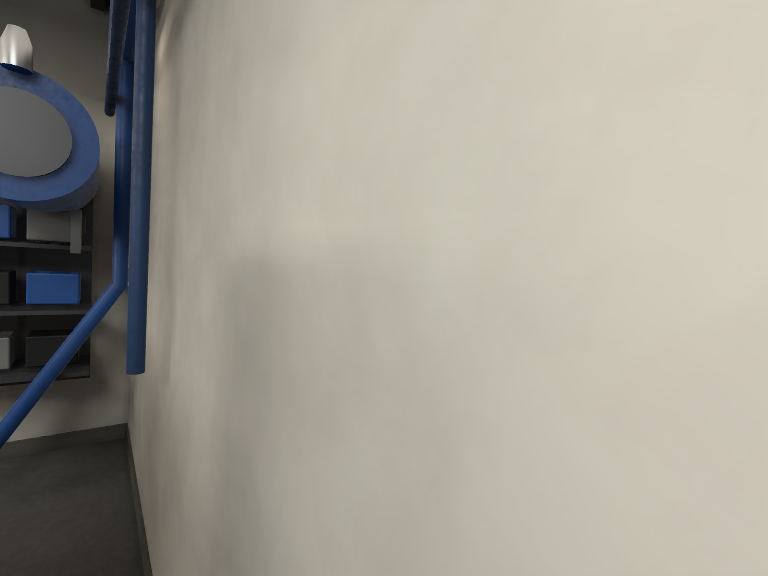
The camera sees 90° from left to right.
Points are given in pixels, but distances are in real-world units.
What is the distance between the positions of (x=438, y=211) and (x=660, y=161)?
6.07 inches

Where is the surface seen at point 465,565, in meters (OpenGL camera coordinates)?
(0.060, -0.205, -0.285)

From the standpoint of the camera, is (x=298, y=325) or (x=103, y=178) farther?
(x=103, y=178)

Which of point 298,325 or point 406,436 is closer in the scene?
point 406,436

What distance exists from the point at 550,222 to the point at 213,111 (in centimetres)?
96.1

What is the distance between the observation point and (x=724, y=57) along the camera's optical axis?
17.2 cm

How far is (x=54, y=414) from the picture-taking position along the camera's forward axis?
2835mm

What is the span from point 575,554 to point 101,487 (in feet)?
10.37

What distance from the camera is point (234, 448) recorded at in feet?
2.48

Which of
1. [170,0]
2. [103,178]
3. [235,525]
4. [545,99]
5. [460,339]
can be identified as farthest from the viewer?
[103,178]

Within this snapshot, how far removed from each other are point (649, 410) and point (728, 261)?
79 millimetres

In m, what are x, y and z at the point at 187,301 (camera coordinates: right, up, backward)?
(-0.596, -0.041, -1.169)

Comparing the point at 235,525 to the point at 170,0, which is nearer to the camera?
the point at 235,525

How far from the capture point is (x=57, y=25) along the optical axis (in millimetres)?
2629

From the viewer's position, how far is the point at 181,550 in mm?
1177

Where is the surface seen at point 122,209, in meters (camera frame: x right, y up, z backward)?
(-1.643, 0.493, -2.423)

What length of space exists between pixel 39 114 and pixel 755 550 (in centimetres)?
237.2

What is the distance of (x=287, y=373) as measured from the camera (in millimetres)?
554

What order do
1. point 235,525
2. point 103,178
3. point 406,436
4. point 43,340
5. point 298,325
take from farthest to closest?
point 103,178 > point 43,340 > point 235,525 > point 298,325 > point 406,436

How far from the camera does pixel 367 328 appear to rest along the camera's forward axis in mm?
393

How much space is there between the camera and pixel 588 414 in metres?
0.22

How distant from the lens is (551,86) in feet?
0.78

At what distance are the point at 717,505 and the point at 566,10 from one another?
272 millimetres
